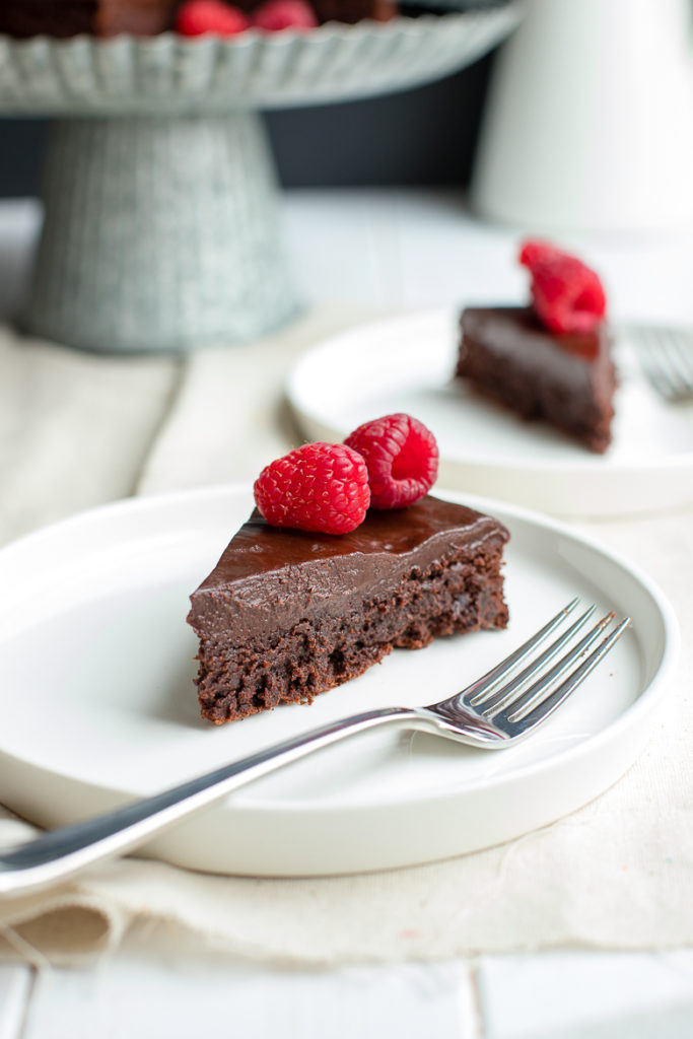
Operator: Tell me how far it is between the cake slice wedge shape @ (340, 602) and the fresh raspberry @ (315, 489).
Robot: Best guess: 1 inch.
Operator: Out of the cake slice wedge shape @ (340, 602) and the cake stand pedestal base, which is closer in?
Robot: The cake slice wedge shape, by the look of it.
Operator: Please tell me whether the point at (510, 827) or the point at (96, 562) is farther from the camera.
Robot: That would be the point at (96, 562).
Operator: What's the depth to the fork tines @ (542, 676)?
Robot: About 15 inches from the camera.
